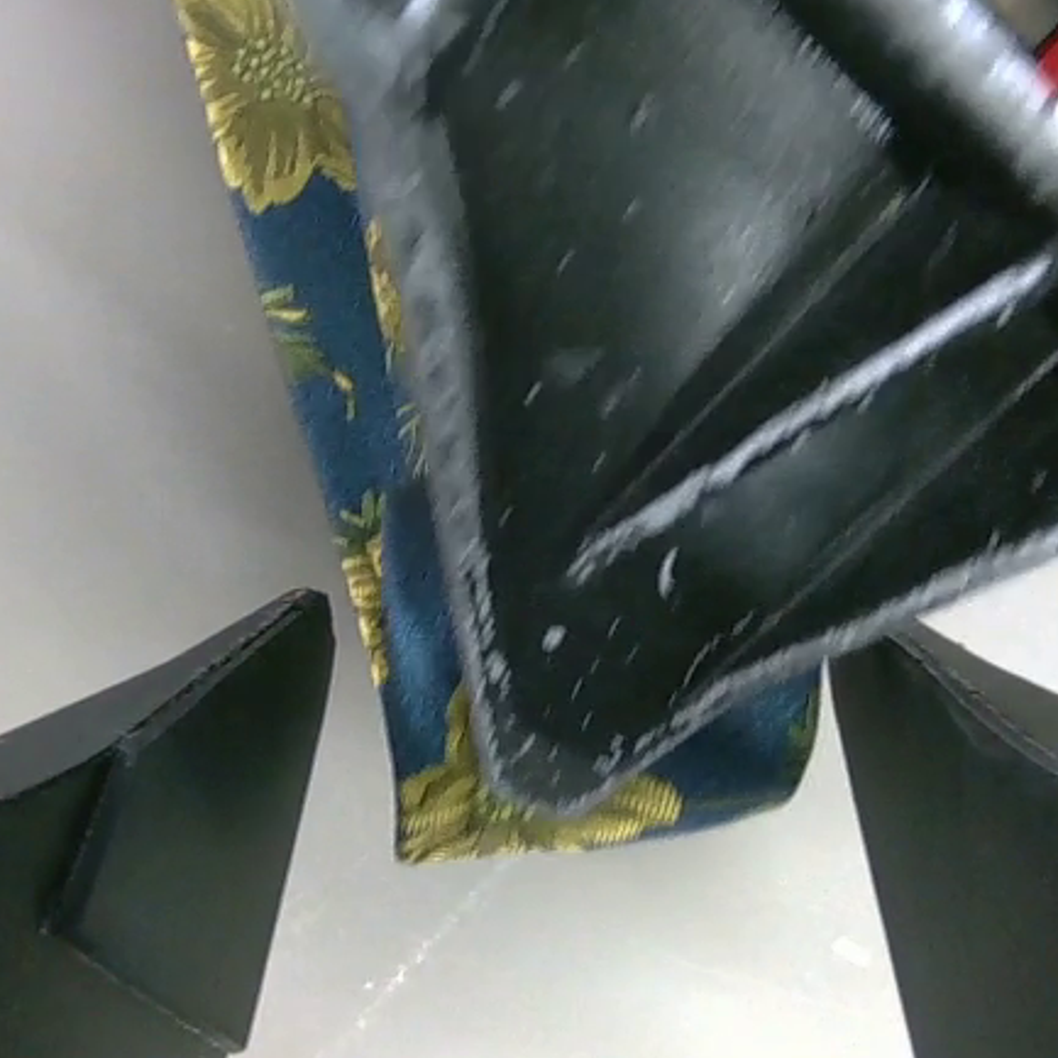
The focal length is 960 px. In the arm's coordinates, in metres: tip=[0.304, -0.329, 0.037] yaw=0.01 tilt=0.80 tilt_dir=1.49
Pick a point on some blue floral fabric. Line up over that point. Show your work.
Blue floral fabric: pixel (277, 123)
Going straight down, the gripper lands at: (575, 613)
Gap right in the image ≈ -0.045 m
Gap up in the image ≈ 0.076 m
Image right, in the arm's axes = (cos(yaw), sin(yaw)) = (cos(0.01), sin(0.01)) = (1.000, 0.010)
Image up, in the arm's axes = (-sin(yaw), cos(yaw)) = (-0.010, 1.000)
Move = gap right × image right + gap up × image up = -0.045 × (1.000, 0.010) + 0.076 × (-0.010, 1.000) = (-0.046, 0.076) m
Goal = tip + move = (0.304, -0.329) + (-0.046, 0.076) = (0.258, -0.253) m
Distance to move = √((-0.046)² + 0.076²) = 0.089 m
Lined up before moving (within 0.02 m)? 0.089 ≥ 0.02, so no
